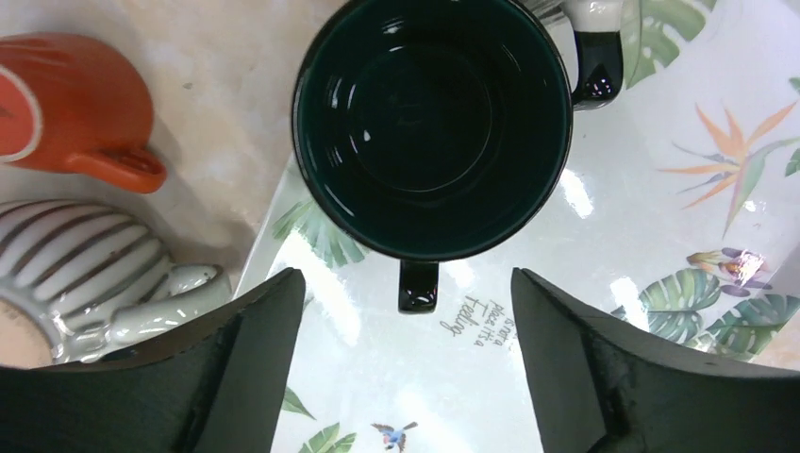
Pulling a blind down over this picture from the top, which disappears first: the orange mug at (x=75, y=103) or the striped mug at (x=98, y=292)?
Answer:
The orange mug.
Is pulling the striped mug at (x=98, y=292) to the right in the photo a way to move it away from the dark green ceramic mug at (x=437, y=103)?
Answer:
No.
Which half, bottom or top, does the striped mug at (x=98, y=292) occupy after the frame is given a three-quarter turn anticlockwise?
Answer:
Top.
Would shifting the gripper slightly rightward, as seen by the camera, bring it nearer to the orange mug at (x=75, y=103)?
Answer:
No.
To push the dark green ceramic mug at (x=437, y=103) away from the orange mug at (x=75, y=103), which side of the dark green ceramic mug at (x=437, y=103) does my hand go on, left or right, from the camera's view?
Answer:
Left.
